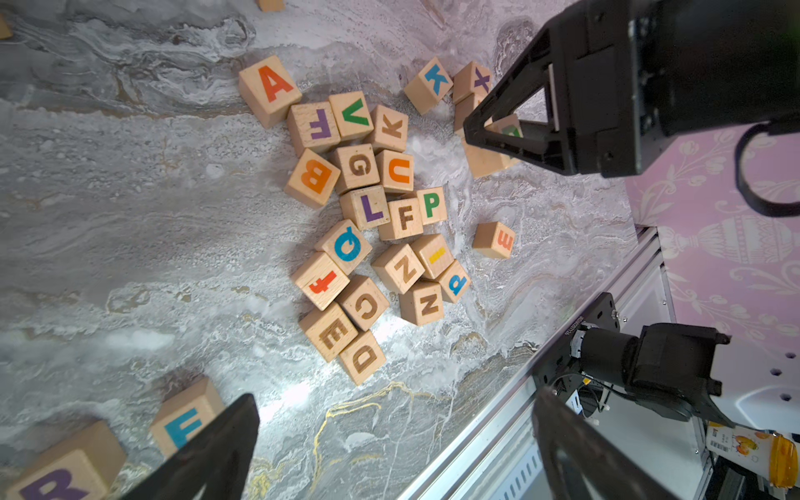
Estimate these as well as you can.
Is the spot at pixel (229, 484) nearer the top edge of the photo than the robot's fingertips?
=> No.
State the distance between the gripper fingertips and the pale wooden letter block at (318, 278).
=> It measures 127 millimetres.
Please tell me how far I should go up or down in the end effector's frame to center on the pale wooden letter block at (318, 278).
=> Shift 24 millimetres down.
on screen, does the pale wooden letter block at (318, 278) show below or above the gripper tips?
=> The pale wooden letter block at (318, 278) appears above the gripper tips in the image.
